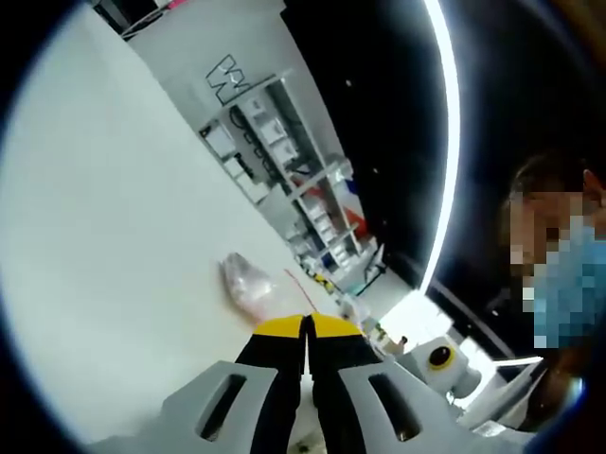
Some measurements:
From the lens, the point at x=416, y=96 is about 234 centimetres away.
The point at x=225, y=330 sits 16 centimetres from the camera.
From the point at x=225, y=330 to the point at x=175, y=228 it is 13 centimetres.
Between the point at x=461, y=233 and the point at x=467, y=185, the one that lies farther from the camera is the point at x=461, y=233.
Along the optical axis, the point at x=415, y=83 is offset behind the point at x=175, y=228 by 197 centimetres.
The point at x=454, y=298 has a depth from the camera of 397 centimetres.
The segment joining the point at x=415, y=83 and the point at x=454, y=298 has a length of 489 centimetres.
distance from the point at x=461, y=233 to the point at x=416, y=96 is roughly 261 centimetres
